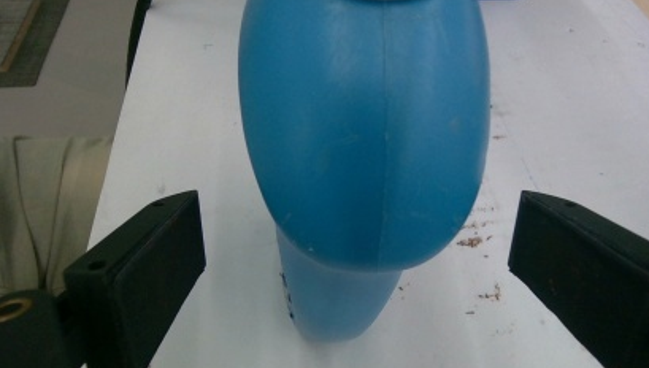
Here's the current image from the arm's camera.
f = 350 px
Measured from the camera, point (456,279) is 20.9 cm away.
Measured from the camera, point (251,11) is 6.6 cm away.
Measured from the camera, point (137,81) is 28.1 cm away.
